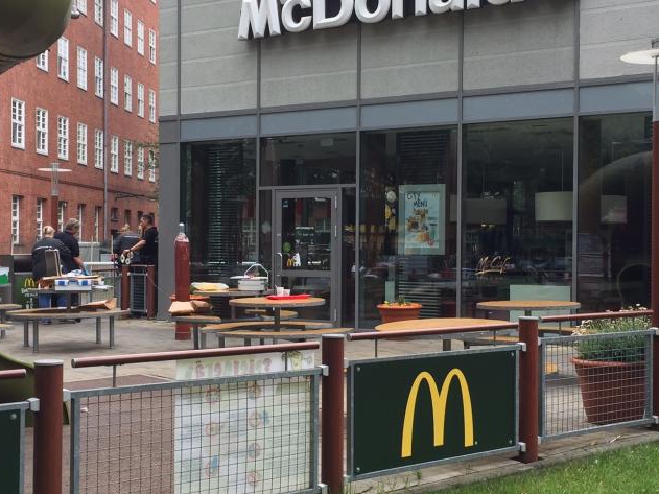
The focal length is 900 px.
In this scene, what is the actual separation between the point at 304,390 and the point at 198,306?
7707 mm

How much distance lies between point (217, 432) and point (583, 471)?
2651mm

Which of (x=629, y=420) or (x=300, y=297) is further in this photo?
(x=300, y=297)

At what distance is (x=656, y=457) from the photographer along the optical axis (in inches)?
248

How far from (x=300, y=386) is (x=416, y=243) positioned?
9.32m

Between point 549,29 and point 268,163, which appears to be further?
point 268,163

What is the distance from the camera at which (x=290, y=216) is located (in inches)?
604

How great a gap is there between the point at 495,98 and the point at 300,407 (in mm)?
9389

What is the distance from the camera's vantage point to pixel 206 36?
16.3 meters

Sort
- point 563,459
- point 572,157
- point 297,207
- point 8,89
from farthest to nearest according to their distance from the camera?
1. point 8,89
2. point 297,207
3. point 572,157
4. point 563,459

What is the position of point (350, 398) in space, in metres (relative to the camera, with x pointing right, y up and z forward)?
(0.12, -0.87, 5.17)

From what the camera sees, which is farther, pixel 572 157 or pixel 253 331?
pixel 572 157

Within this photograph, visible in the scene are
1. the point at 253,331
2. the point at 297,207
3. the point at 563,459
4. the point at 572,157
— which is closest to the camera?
the point at 563,459

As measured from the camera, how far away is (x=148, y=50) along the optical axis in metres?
48.7

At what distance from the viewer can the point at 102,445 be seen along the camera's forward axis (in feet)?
19.0

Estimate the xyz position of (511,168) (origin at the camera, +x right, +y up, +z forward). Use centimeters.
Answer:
(270, 117, 1334)

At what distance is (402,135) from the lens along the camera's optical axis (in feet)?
47.2

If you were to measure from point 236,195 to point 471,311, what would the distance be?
4.79 m

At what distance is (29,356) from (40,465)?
27.8 feet

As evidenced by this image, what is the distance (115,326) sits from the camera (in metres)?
16.4

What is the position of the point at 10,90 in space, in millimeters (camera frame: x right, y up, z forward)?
(-11283, 5552, 32284)

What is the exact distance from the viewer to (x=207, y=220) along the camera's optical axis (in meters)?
16.2

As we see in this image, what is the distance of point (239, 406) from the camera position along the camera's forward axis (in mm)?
4774
